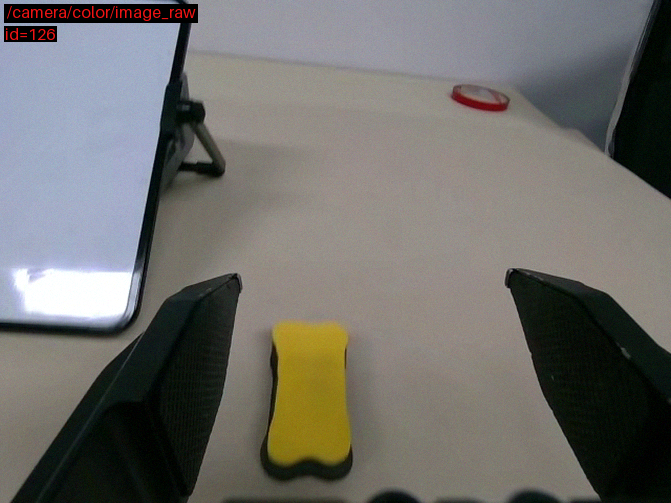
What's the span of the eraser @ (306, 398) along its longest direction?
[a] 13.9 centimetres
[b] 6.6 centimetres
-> b
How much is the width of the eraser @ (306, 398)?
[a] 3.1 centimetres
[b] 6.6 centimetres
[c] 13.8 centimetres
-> a
